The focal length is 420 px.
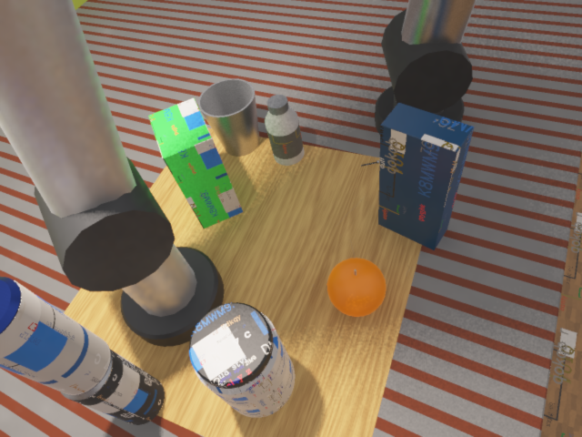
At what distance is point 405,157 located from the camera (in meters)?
0.457

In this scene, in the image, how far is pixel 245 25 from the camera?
94.7 centimetres

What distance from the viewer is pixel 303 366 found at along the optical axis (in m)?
0.497

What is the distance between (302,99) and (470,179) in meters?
0.328

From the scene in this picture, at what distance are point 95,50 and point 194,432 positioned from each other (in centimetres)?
88.0

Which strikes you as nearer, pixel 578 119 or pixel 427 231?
pixel 427 231

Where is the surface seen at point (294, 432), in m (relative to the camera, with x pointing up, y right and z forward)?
(-0.231, 0.003, 0.458)

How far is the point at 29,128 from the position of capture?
292mm

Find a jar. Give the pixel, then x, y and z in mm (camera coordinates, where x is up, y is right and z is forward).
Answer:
[242, 360], at (-125, -43, 376)

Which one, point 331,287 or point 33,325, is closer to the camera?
point 33,325

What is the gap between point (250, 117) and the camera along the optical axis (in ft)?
2.143

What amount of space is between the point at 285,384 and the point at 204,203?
0.272 meters

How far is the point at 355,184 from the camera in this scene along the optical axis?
64.1cm

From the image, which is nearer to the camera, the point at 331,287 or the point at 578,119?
the point at 331,287

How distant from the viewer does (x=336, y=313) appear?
52.8cm

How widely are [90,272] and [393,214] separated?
0.361 meters

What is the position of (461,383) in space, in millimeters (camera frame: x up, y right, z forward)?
(-179, 185, 461)

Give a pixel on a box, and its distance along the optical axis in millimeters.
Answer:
[420,172], 460 millimeters

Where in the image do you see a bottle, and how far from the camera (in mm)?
(284,131), 624 mm

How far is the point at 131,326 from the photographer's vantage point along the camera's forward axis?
52.4 cm
